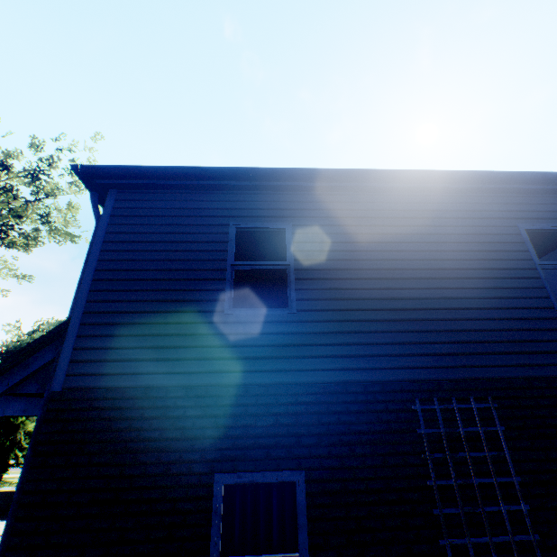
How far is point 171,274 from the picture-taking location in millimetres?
4380

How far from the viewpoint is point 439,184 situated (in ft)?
16.9

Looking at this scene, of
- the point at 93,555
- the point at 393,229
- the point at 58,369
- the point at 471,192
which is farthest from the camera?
the point at 471,192

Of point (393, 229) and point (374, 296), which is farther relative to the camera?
point (393, 229)

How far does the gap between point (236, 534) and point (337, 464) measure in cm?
143

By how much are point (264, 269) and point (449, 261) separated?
9.85 ft

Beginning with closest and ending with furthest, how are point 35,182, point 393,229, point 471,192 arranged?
point 393,229, point 471,192, point 35,182

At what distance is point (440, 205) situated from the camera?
203 inches

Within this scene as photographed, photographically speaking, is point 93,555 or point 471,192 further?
point 471,192

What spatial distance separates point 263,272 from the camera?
8.06 m

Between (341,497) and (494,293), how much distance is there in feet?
12.0

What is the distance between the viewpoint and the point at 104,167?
15.2 ft

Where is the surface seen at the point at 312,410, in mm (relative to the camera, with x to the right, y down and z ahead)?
(426, 1668, 3673)

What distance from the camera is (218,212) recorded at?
4.90 m

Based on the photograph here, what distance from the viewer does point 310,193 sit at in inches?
203

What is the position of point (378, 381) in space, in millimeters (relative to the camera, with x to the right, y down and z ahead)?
(1336, 1370, 3851)

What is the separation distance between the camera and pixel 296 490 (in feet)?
11.0

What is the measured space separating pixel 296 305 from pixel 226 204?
217 cm

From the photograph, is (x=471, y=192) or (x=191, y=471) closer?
(x=191, y=471)

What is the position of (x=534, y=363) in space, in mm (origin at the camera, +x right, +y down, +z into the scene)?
(3585, 1188, 4031)

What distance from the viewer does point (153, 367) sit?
381 centimetres

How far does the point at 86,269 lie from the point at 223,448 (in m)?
3.22

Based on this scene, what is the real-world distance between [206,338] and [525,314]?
473 centimetres
